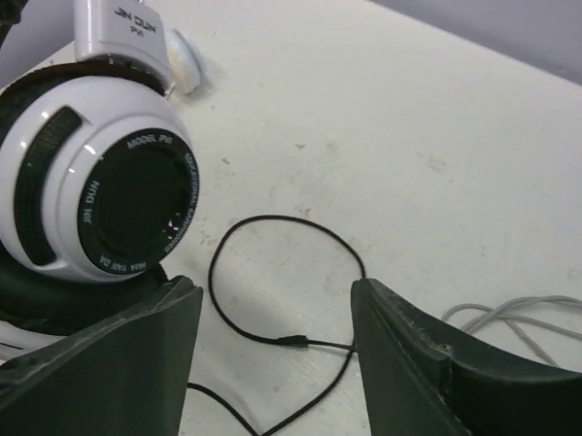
**Question:** Should the hand be moved left or right to match up with the headset @ (63, 182)? Reply in plain English.
**Answer:** I'm going with left.

**Question:** Moving forward 6.2 centimeters along where it's aimed, does the hand stay short of the headset @ (63, 182)? Write 1 for yes and 0 for no.
**Answer:** 0

